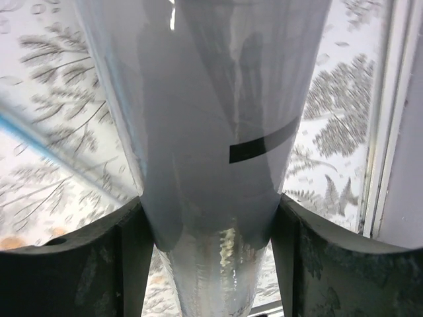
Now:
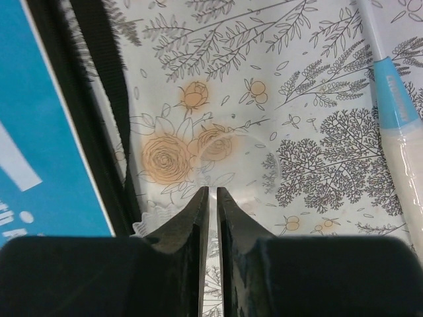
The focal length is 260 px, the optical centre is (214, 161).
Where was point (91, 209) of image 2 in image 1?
out of view
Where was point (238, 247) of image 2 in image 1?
on the gripper
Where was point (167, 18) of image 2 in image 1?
out of view
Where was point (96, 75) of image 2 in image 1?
out of view
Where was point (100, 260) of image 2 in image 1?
on the gripper
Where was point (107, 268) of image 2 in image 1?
on the gripper
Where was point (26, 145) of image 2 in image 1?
out of view
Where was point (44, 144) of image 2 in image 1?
out of view
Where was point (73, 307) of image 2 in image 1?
on the gripper
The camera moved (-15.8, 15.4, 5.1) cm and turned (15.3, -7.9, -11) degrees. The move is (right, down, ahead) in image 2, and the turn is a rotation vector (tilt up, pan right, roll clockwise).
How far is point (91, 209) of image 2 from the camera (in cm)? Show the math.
Same point in image 1: out of view, so can't triangulate
Estimated depth ~ 20.4 cm
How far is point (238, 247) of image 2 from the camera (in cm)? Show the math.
Same point in image 1: it moves with the camera, so can't triangulate
Estimated depth ~ 6.8 cm
